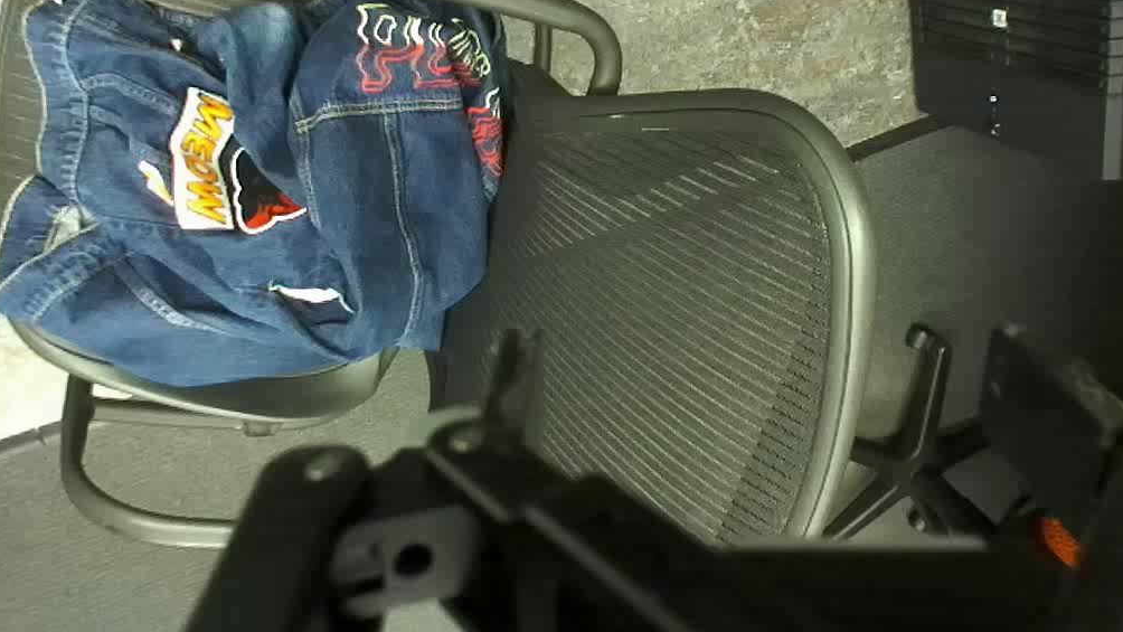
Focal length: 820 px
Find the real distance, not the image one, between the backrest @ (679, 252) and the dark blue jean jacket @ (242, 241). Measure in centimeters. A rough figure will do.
~40 cm
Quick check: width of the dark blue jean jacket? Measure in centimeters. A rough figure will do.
I'd say 42 cm.
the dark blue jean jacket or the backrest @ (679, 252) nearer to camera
the backrest
